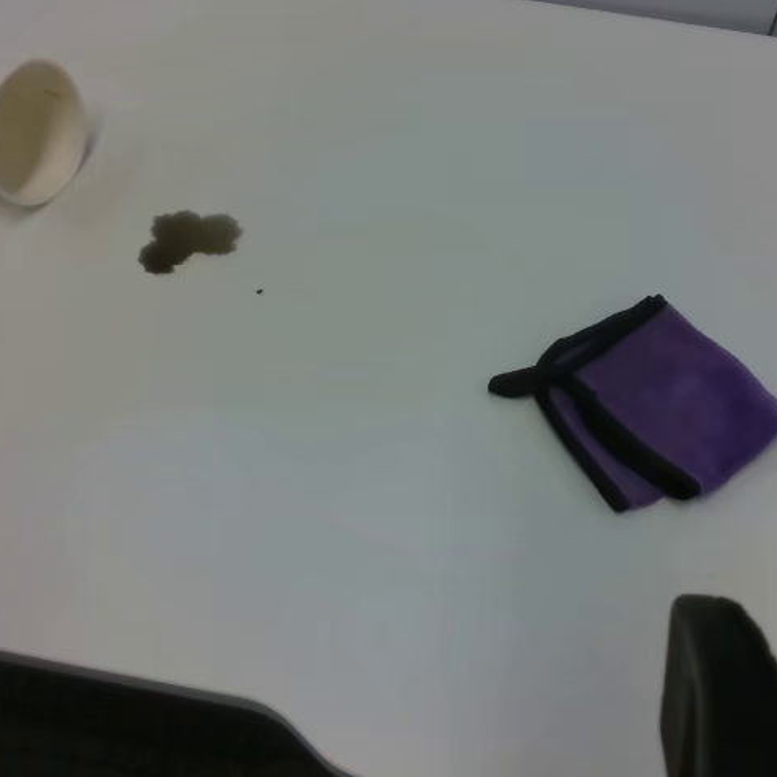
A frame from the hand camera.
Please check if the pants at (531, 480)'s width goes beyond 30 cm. no pants in this image
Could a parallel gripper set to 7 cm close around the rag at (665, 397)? no
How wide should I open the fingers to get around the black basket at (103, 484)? black basket not visible
